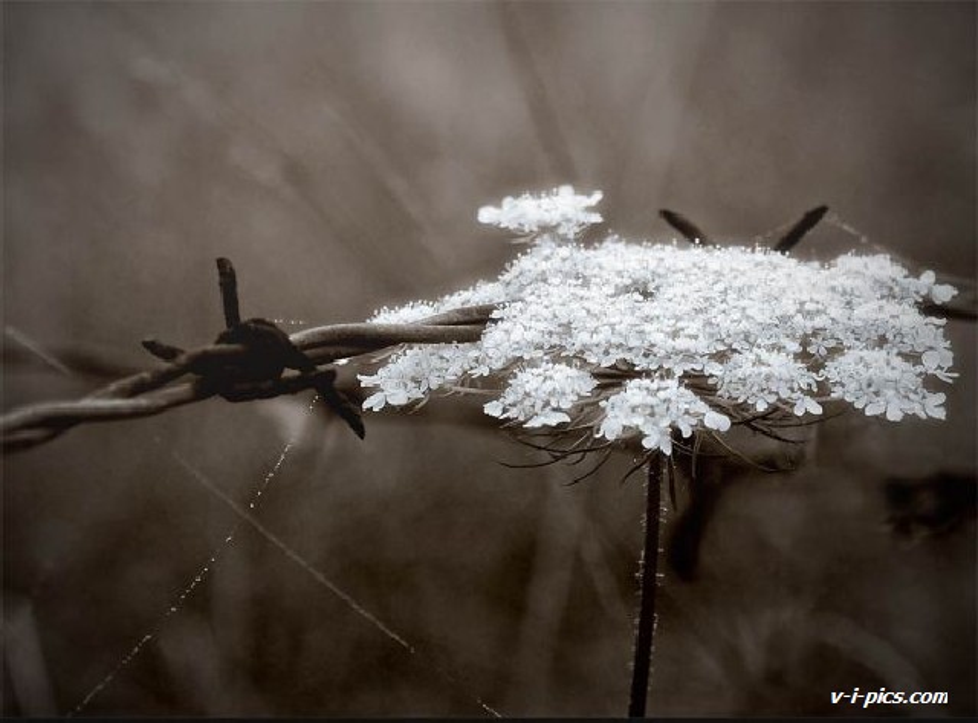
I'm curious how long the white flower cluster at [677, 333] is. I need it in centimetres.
9
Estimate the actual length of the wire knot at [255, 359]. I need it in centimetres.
3
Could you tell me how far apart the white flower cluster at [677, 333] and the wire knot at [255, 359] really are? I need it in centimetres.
6
